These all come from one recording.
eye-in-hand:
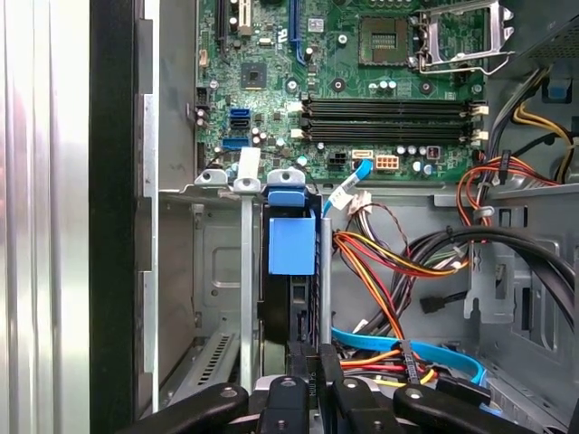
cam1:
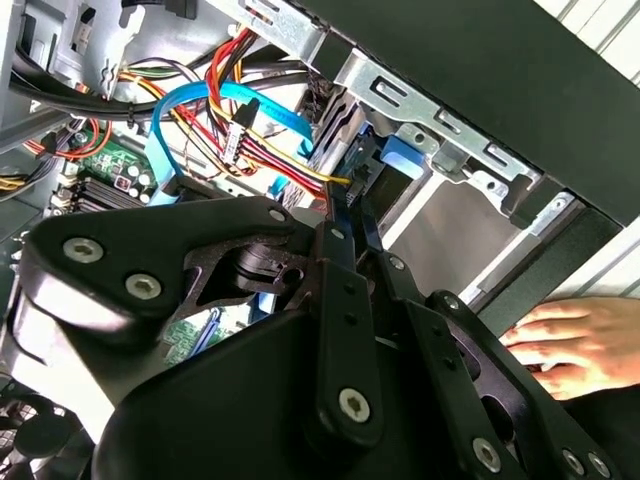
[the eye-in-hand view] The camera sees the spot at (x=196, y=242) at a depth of twelve inches.
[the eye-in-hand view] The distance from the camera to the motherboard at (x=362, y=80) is twelve inches.
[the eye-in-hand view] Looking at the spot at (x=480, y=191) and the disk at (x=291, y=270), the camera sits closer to the disk at (x=291, y=270).
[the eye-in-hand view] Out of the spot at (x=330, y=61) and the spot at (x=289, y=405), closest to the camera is the spot at (x=289, y=405).
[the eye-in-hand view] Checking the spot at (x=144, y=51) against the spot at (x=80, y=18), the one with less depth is the spot at (x=144, y=51).
